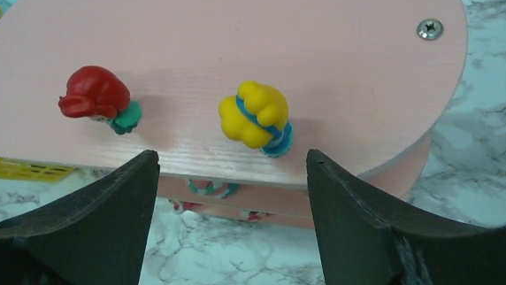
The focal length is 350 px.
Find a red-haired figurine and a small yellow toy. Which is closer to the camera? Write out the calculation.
Red-haired figurine: at (96, 96), depth ≈ 19.8 cm
Small yellow toy: at (254, 115), depth ≈ 15.2 cm
Compare the depths: 15.2 < 19.8
Closer: small yellow toy
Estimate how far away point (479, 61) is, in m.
0.521
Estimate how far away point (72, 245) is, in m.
0.074
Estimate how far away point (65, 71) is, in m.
0.276
